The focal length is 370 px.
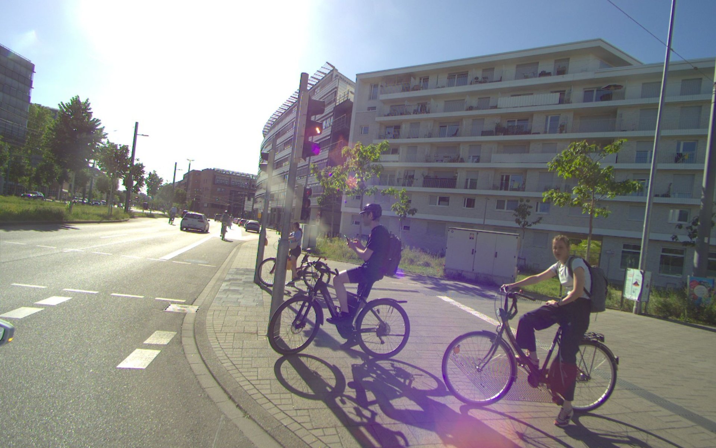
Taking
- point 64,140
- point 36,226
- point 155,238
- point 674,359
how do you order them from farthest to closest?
point 64,140, point 155,238, point 36,226, point 674,359

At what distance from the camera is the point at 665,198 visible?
30.7 m

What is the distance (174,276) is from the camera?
28.9 ft

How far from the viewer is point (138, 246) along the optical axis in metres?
13.8

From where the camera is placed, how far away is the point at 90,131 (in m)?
20.9

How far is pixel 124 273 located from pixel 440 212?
119 ft

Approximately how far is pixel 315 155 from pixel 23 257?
794cm

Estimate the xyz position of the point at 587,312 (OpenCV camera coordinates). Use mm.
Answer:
(2133, 707, 3439)

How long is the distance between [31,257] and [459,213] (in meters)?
37.0

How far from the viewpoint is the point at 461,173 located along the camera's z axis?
40.5 m

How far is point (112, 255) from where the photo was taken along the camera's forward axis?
34.6 ft

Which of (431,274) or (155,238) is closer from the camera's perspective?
(431,274)

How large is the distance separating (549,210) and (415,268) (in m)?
25.6

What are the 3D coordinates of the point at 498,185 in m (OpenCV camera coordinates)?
(14.66, -4.97, 38.92)

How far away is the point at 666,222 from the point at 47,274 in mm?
39964

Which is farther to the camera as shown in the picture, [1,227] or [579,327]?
[1,227]

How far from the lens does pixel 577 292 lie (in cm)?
345

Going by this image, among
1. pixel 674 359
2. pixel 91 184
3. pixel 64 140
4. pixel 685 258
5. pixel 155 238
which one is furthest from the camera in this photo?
pixel 91 184

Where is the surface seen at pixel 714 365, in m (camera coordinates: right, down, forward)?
(5.83, 2.08, 6.04)

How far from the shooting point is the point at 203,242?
1996 centimetres

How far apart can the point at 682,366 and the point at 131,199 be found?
158ft

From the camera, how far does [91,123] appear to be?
20736 mm

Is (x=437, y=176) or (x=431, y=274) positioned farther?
(x=437, y=176)
